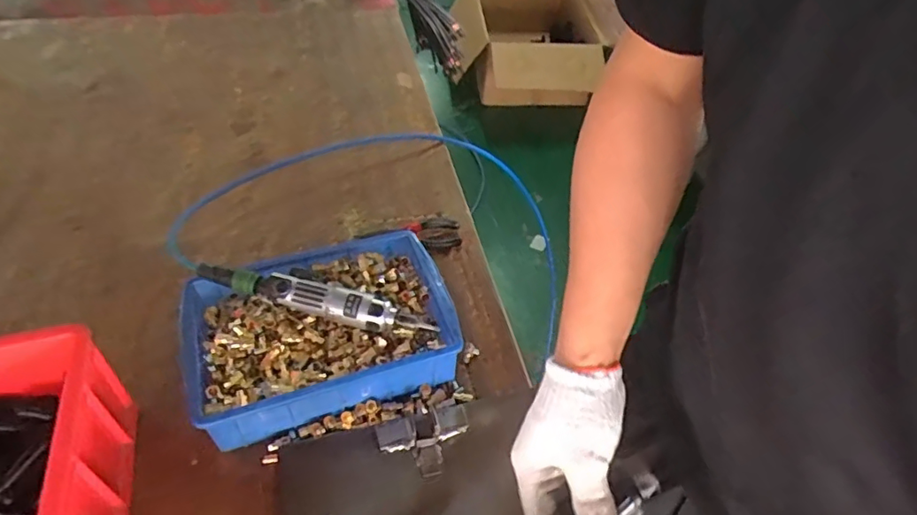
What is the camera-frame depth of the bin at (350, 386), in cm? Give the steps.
Opposite edges: (181, 372), (454, 304)
Real size parallel to the image plane ≈ 33.6 cm
Apparent size = √((454 - 181)² + (372 - 304)²) = 281 px
Focal length ≈ 560 px
Depth = focal length · real size / apparent size = 560 · 33.6 / 281 = 67.0 cm
